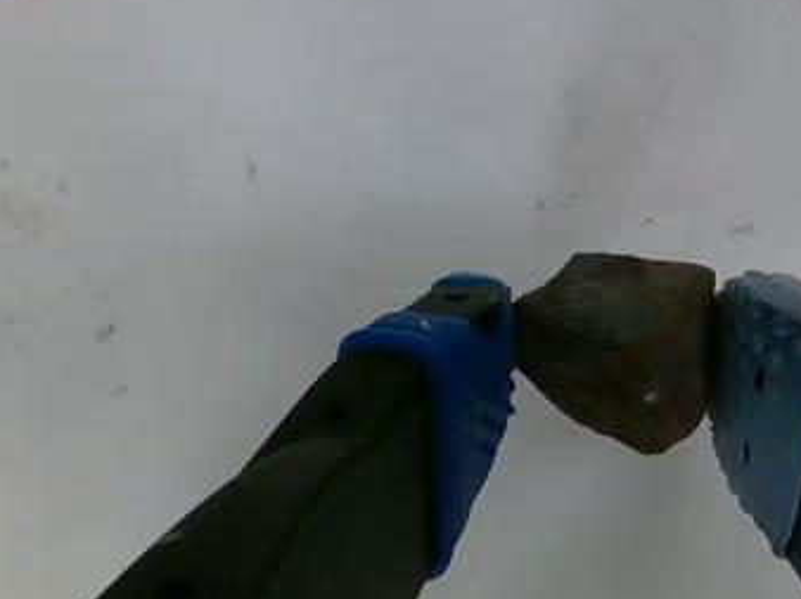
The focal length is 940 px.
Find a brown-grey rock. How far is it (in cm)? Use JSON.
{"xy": [612, 339], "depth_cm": 12.2}
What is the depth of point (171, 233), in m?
0.130
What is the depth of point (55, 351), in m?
0.136
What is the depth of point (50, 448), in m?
0.143
